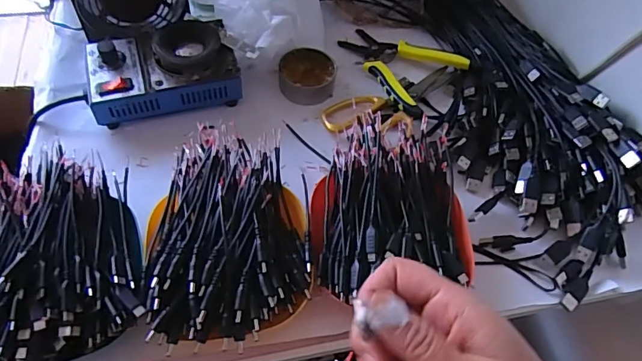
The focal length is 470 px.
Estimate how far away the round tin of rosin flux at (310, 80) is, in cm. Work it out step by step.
Edge pixels: (278, 76), (335, 76)
Real span across the line of sight ≈ 6.5 cm
Apparent span = 335 − 278 = 57 px
Distance = focal length × real span / apparent span = 470 × 6.5 / 57 = 53.6 cm
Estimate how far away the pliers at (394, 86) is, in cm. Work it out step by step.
Edge pixels: (340, 40), (417, 118)
Real span across the line of sight ≈ 13.0 cm
Apparent span = √((417 − 340)² + (118 − 40)²) = 110 px
Distance = focal length × real span / apparent span = 470 × 13.0 / 110 = 55.5 cm
